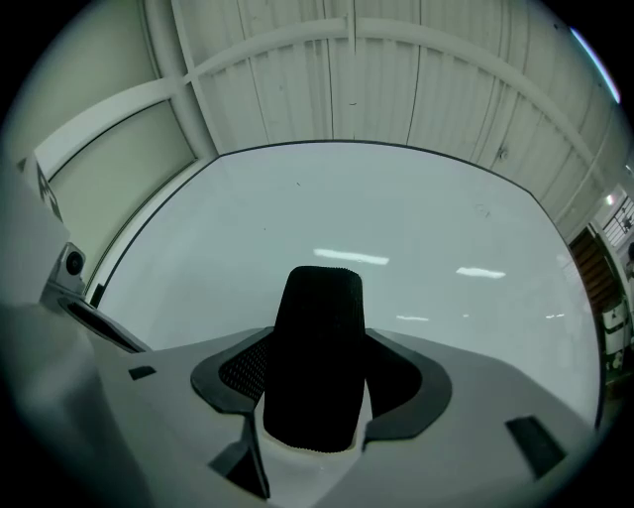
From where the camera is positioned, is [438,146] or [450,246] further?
[438,146]

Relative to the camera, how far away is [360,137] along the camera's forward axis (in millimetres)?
1066

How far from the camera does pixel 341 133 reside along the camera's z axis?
1070mm

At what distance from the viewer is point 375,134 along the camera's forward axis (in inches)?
40.24

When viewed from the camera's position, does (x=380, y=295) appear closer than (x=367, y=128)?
Yes

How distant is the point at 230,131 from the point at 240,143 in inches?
6.30

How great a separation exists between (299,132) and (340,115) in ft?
1.262

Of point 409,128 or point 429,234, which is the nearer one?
point 429,234

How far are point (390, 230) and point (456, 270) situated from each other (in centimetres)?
9.1

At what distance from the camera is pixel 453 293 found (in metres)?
0.120

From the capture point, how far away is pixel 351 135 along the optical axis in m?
1.066

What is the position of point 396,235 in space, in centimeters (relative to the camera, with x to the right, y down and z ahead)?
(9.5, -2.1, 17.0)

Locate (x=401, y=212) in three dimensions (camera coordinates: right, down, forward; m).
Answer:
(0.118, -0.056, 0.192)

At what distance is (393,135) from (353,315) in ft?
4.960

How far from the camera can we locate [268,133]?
1.159m

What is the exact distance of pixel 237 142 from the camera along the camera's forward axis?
4.001 feet

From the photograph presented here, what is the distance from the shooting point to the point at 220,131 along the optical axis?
1.104 m
